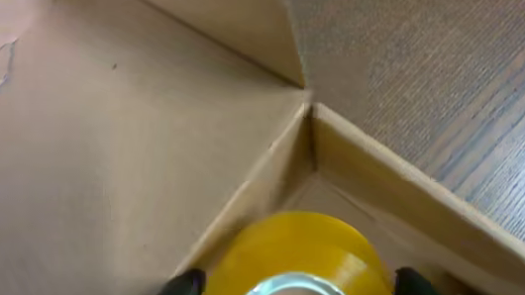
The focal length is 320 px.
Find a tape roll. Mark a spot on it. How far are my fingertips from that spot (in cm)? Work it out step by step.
Where the fingertips would meet: pixel (301, 283), depth: about 9.5 cm
Tape roll: pixel (300, 249), depth: about 7.9 cm
Forward = object depth - fingertip depth = 7.9 - 9.5 = -1.6 cm
Right of the fingertips: about 0.0 cm
Down from the fingertips: about -1.4 cm
Distance = sqrt(forward^2 + right^2 + down^2) = sqrt((-1.6)^2 + 0.0^2 + (-1.4)^2) = 2.1 cm
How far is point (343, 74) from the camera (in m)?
0.202
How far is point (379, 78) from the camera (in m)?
0.200
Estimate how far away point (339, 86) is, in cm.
20.0
